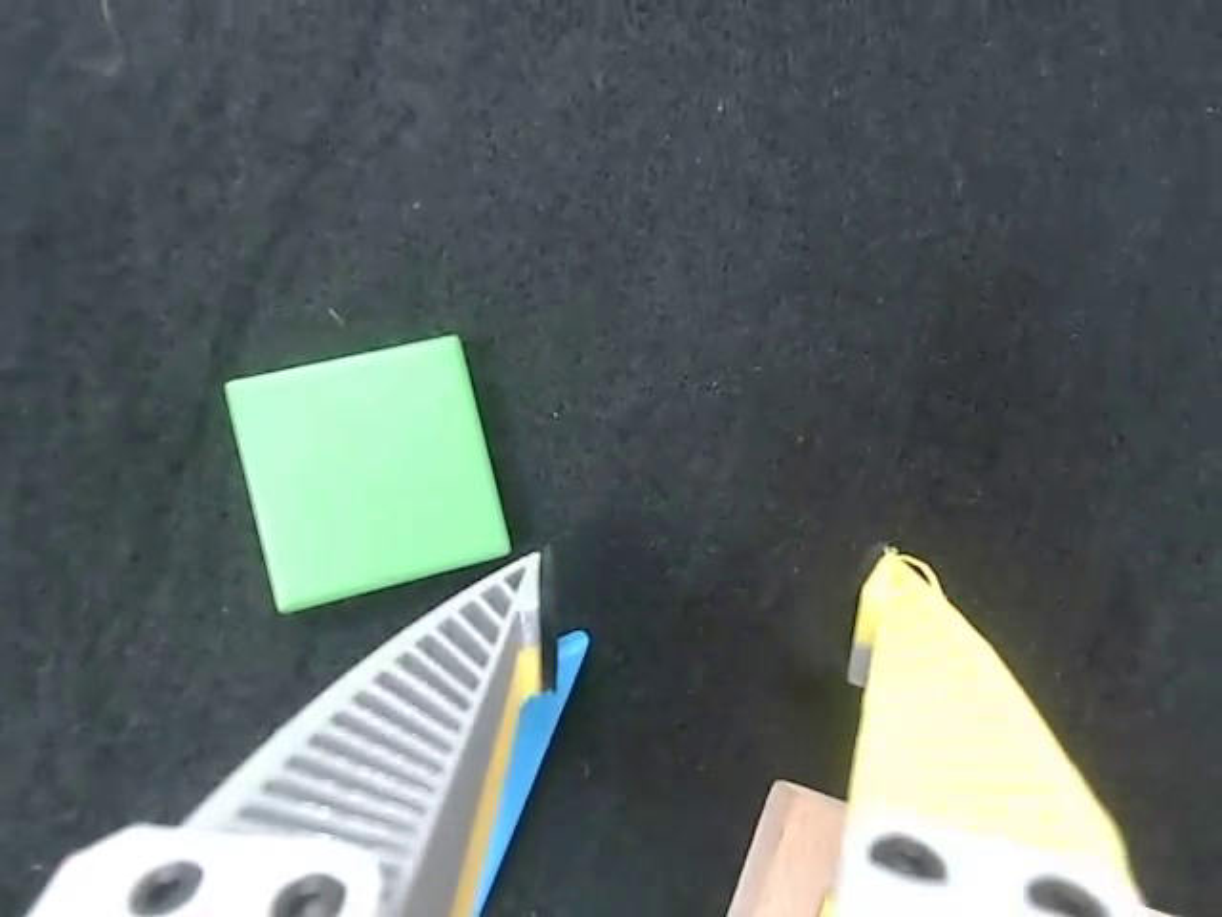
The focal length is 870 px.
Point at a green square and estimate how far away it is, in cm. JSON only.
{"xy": [367, 467], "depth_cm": 12.7}
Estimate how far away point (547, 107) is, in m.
0.146
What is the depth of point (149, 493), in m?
0.131
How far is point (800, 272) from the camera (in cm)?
15.2
